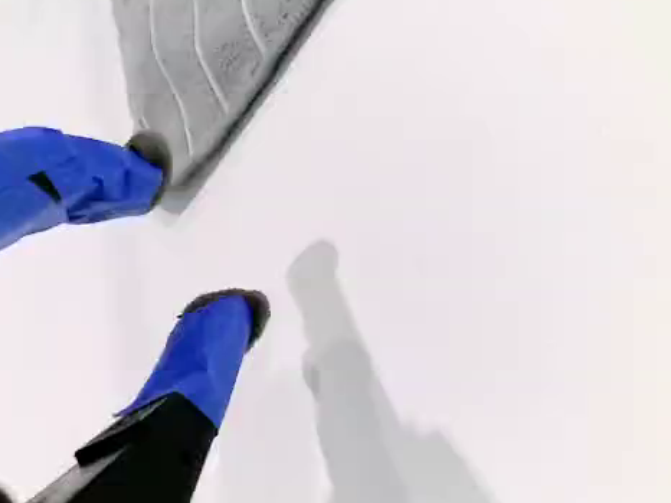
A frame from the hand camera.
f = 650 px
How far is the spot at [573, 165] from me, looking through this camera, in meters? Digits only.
0.104

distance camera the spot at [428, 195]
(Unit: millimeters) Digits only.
125

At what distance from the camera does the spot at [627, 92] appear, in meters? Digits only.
0.099

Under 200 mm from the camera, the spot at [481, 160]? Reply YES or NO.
YES

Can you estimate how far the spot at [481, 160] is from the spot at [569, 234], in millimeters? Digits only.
22

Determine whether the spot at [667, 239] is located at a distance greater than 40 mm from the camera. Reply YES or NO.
YES

